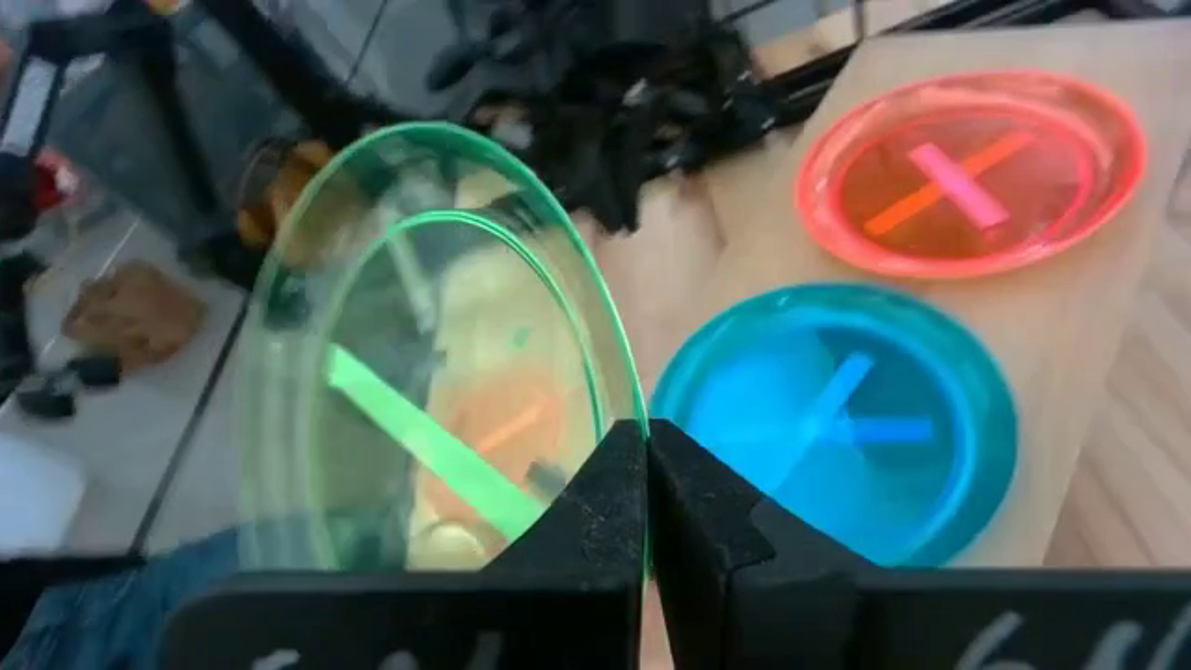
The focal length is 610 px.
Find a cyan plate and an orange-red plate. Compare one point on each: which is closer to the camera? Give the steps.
Cyan plate: at (838, 419), depth ~ 28.3 cm
Orange-red plate: at (871, 164), depth ~ 36.9 cm
Depths: 28.3 < 36.9
Closer: cyan plate
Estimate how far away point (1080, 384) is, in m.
0.251
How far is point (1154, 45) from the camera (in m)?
0.346
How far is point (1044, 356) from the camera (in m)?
0.263
